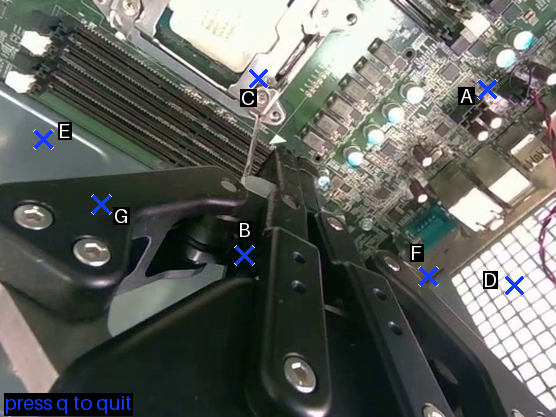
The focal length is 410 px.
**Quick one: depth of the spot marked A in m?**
0.198 metres.

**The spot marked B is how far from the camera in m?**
0.108 metres.

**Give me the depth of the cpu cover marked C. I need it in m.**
0.185 metres.

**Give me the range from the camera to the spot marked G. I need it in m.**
0.079 metres.

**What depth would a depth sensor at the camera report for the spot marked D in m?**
0.184 metres.

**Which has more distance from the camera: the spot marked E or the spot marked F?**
The spot marked F.

